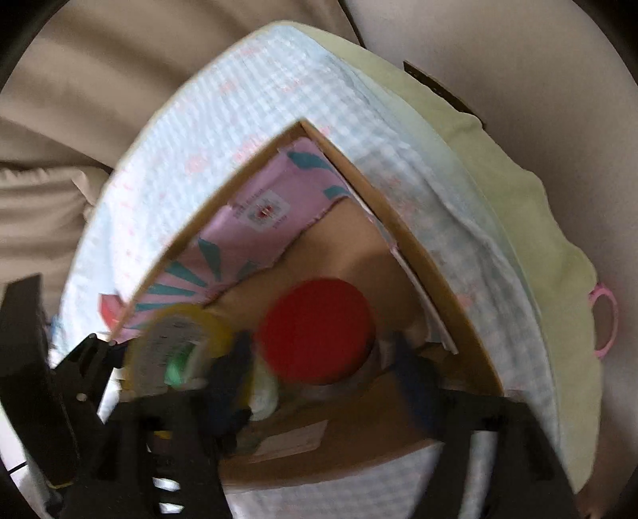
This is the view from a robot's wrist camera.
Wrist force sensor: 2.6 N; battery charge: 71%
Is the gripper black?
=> Yes, it is.
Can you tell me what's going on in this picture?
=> A black gripper hovers over an open cardboard box holding a round red-topped item, a roll of tape and a pink-and-teal package, all set on a pale checked cloth.
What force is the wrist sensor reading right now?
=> The wrist force sensor reads 2.6 N.
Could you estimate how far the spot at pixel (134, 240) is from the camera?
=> 347 mm
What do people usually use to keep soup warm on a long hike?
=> A thermos flask
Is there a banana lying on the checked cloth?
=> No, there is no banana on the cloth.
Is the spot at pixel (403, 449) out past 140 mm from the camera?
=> No
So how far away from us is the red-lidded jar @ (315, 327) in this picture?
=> 91 mm
